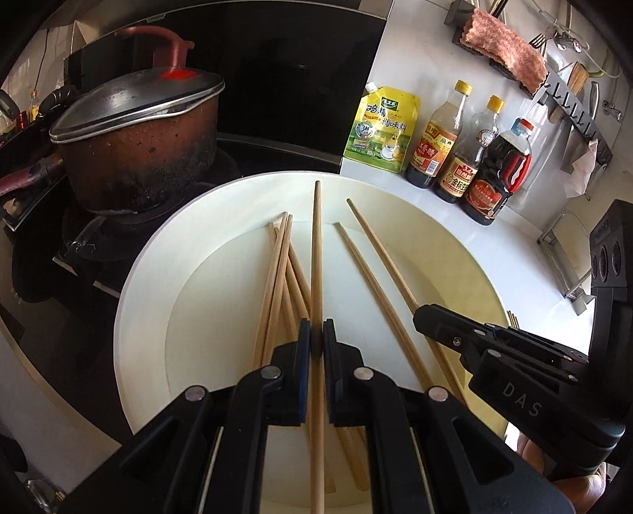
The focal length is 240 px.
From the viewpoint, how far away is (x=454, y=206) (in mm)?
446

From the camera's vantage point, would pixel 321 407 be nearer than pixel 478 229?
Yes

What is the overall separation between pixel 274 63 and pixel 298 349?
0.431 meters

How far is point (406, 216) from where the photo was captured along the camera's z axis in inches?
9.27

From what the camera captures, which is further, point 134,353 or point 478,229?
point 478,229

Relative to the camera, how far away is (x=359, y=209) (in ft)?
0.812

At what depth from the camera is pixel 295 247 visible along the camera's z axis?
0.754ft

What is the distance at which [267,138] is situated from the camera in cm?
41.1

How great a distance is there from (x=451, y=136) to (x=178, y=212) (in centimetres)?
44.9

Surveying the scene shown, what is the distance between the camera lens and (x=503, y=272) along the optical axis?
34.7 cm

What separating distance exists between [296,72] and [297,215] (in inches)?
10.96

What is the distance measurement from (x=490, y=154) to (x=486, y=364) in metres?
0.473

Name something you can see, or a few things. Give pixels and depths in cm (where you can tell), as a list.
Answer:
- chopstick [316,245]: 16.8 cm
- wide cream basin [143,285]: 12.2 cm
- metal rack [570,253]
- yellow seasoning pouch [379,126]: 40.8 cm
- lidded brown pot [134,134]: 11.8 cm

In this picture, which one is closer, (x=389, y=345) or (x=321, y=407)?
(x=321, y=407)

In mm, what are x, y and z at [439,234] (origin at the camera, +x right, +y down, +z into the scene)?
(125, -31, 222)

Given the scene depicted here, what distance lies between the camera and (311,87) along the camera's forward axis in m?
0.328

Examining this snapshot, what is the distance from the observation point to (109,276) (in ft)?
0.568

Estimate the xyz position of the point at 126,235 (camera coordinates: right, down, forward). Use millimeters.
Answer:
(-188, -30, 184)
